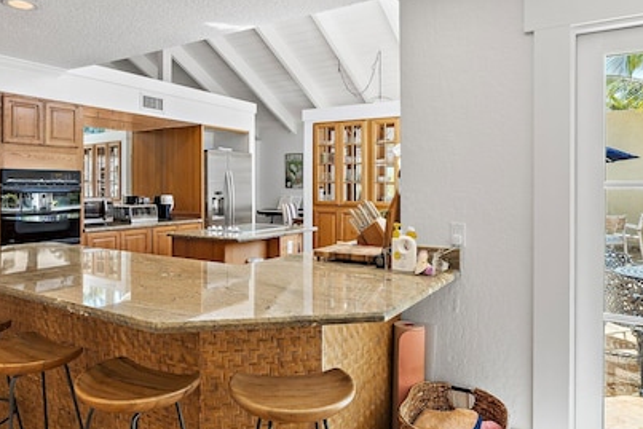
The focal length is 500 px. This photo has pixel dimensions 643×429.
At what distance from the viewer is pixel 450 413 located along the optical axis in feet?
7.62

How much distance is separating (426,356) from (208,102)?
487cm

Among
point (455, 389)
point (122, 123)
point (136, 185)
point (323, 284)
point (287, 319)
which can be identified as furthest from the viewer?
point (136, 185)

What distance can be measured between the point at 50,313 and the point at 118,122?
3.58 metres

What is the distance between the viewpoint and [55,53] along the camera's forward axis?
3742mm

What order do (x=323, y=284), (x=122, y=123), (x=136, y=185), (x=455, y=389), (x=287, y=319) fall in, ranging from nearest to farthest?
(x=287, y=319), (x=323, y=284), (x=455, y=389), (x=122, y=123), (x=136, y=185)

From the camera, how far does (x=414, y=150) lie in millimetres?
2575

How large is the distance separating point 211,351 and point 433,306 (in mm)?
1204

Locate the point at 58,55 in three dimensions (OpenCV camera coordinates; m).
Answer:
(-2.12, -1.28, 3.79)

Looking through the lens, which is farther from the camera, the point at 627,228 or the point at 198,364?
the point at 627,228

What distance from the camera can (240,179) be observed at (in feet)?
23.0

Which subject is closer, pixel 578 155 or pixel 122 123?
pixel 578 155

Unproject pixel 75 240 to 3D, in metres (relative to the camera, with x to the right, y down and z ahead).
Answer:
(-2.37, 0.24, 4.65)

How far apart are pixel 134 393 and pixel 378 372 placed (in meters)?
1.18

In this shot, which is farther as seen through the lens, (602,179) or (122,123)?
(122,123)

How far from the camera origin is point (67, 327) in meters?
2.21

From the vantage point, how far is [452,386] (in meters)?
2.51

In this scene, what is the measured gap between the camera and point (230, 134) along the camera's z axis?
23.6 ft

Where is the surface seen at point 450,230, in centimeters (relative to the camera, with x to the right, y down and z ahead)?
(61, 7, 250)

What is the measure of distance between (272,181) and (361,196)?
9.66 feet

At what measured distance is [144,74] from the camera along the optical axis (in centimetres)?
725

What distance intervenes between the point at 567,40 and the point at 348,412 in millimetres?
1785

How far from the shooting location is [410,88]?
2.55 meters
